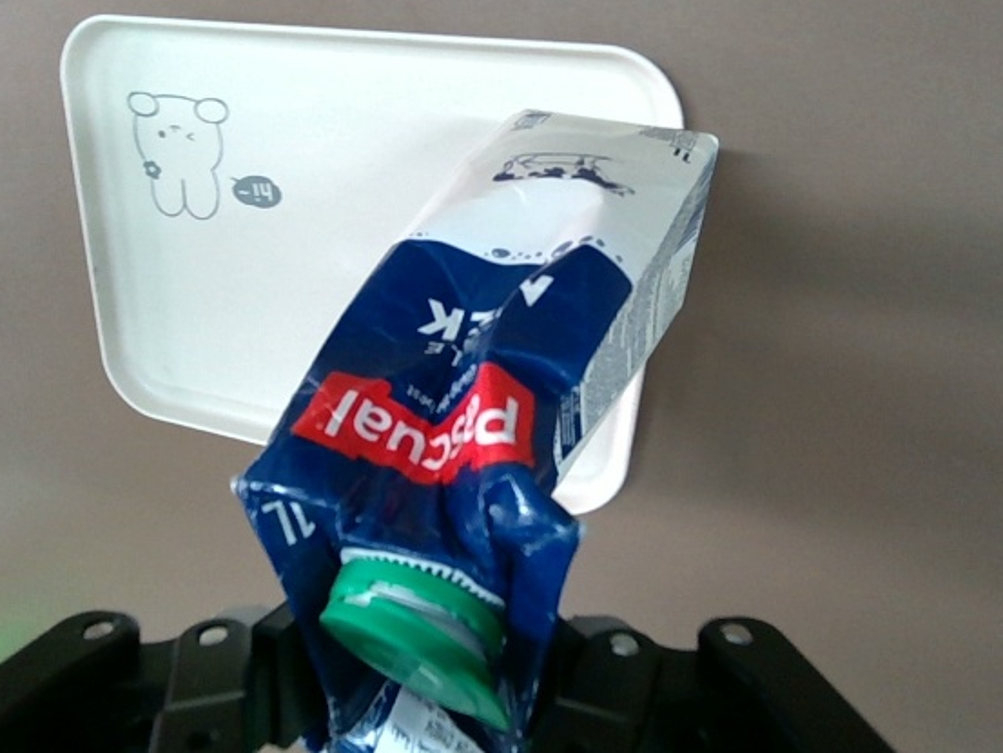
**Need to know how long the green cap near (407, 608) is before moving on. Roughly is fine.**
About 25 millimetres

**Find the depth of the green cap near (407, 608). Roughly is fine.**
About 94 millimetres

**How distant is the green cap near (407, 608) from the carton near (490, 412)? Roughly is fine.**
About 29 millimetres

